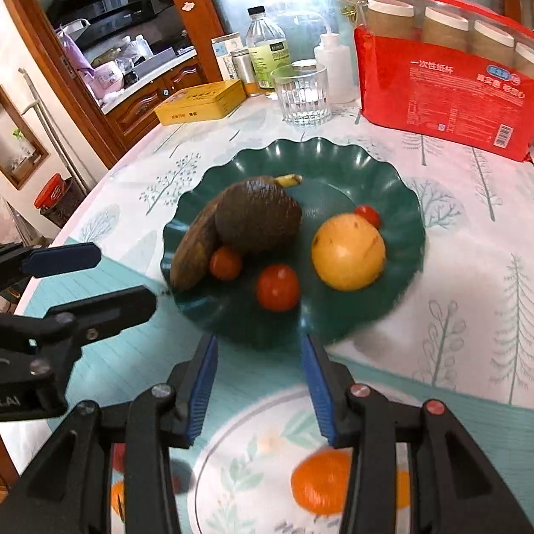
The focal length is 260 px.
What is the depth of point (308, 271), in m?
0.21
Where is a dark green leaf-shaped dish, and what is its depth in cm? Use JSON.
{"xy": [342, 178], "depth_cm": 25.3}
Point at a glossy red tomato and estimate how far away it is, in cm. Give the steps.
Position in the image: (278, 294)
Endpoints: (278, 264), (278, 311)
Apparent size = 311 - 264 = 47 px
Real size ≈ 3.5 cm
Distance = focal length * real size / apparent size = 260 * 3.5 / 47 = 19.4 cm
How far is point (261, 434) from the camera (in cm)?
16.1
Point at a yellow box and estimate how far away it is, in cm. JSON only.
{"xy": [212, 101], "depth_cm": 39.6}
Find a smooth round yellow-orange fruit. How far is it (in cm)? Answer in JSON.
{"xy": [347, 249], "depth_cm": 16.3}
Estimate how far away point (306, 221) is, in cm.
23.8
